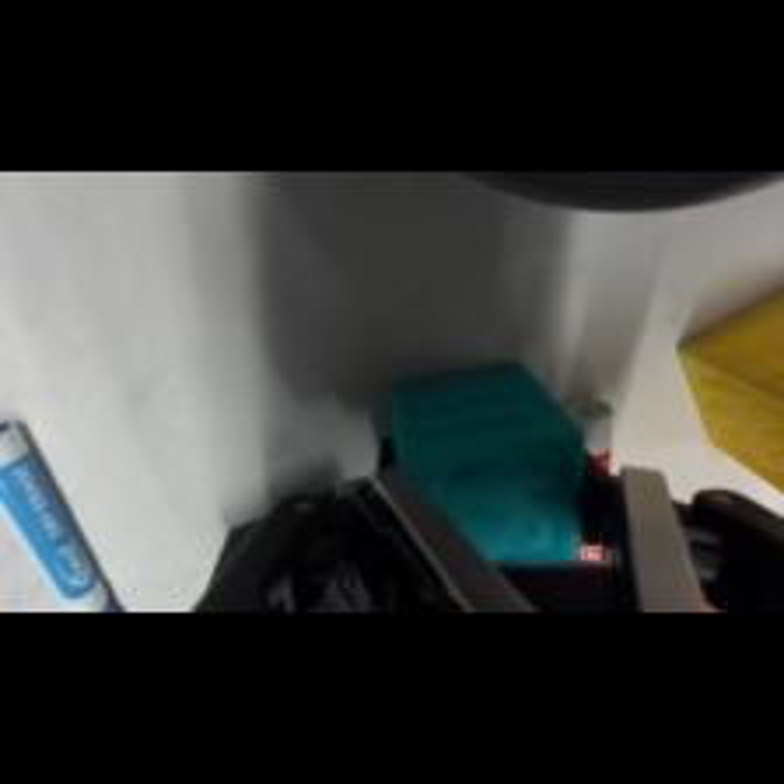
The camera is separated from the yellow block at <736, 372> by 0.149 m.
